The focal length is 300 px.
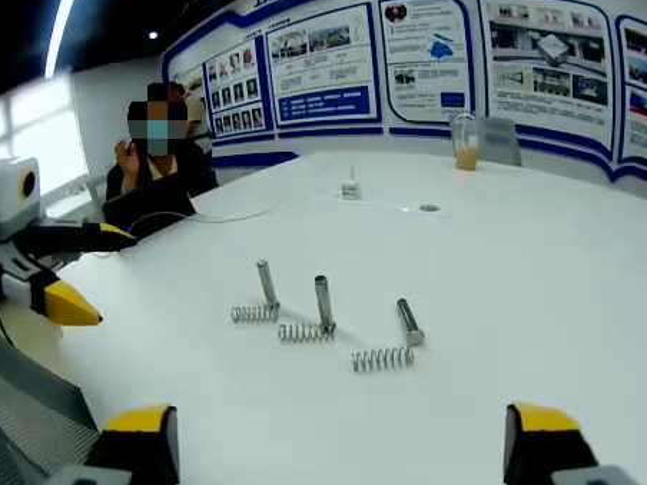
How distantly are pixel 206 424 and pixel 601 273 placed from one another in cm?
50.9

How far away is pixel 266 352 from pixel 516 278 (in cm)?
30.3

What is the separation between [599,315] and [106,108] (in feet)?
17.47

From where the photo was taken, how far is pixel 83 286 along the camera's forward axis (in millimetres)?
446

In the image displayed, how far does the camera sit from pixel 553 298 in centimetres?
27.1

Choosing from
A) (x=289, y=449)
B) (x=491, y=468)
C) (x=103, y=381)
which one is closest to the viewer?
(x=491, y=468)

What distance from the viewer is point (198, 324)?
31.6 centimetres

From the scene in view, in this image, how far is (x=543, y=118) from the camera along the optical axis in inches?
59.80

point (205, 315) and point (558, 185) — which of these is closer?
point (205, 315)

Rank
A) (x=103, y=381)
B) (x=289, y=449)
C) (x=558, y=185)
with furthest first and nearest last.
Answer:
(x=558, y=185) > (x=103, y=381) > (x=289, y=449)

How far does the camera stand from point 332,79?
2.39 metres

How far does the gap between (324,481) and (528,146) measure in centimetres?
225.8

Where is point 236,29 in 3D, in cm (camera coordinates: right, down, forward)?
(-100.9, -242.9, 268.7)

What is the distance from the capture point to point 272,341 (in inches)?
11.04

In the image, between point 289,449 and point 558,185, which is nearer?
point 289,449

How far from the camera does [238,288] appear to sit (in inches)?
14.85

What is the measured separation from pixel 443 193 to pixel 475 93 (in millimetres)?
1673

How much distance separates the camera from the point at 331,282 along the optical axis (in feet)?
1.19

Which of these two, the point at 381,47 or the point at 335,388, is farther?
the point at 381,47

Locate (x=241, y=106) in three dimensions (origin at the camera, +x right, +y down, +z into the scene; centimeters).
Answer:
(-96.9, -159.3, 317.8)

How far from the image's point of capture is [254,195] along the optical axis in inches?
30.83

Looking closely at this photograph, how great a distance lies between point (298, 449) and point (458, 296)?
9.07 inches

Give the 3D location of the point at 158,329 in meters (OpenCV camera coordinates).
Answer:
(-0.200, 0.100, 0.313)
